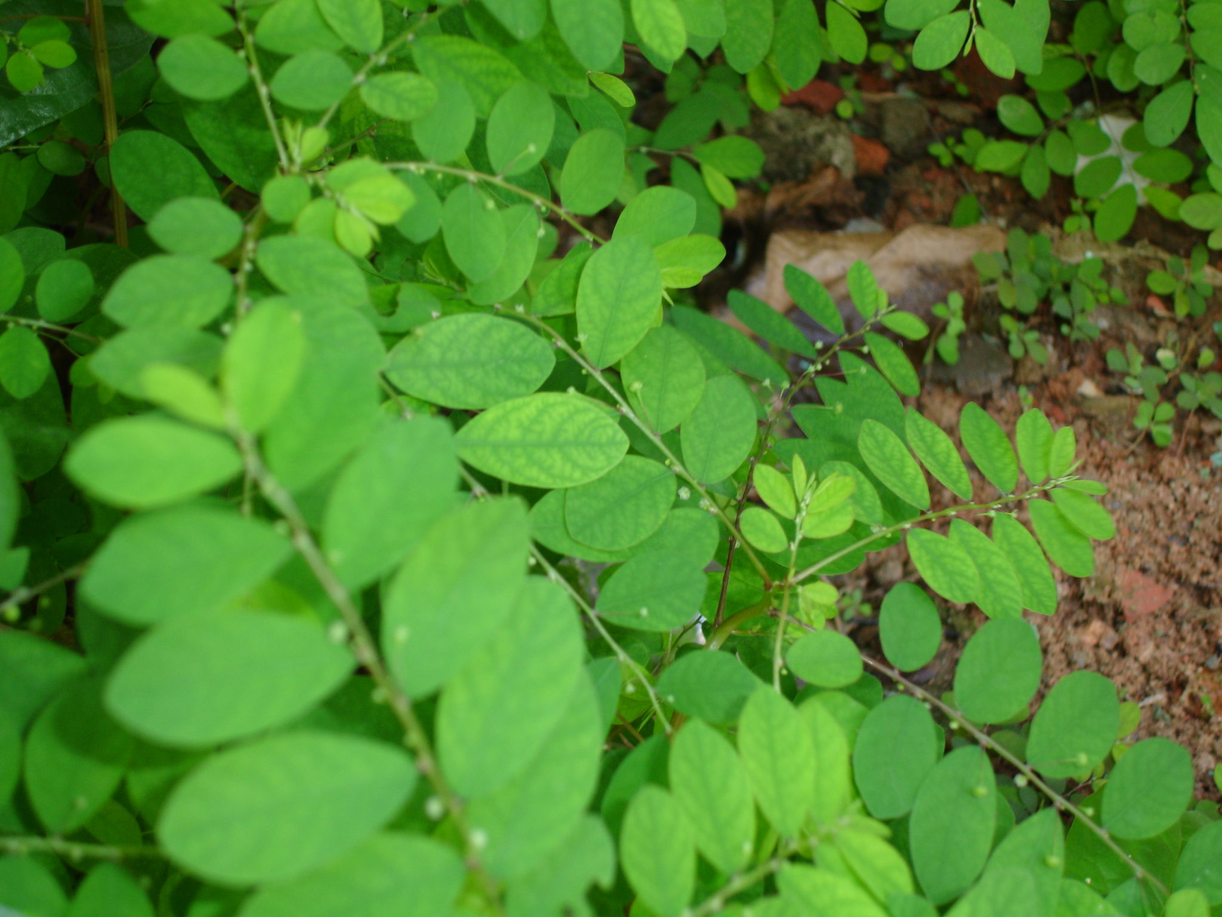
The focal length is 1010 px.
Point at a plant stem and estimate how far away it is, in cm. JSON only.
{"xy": [1021, 768], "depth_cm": 18.1}
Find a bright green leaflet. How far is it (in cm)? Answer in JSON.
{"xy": [283, 806], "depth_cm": 11.1}
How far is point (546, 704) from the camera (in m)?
0.123
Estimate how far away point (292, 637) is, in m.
0.116
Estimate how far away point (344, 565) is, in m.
0.121
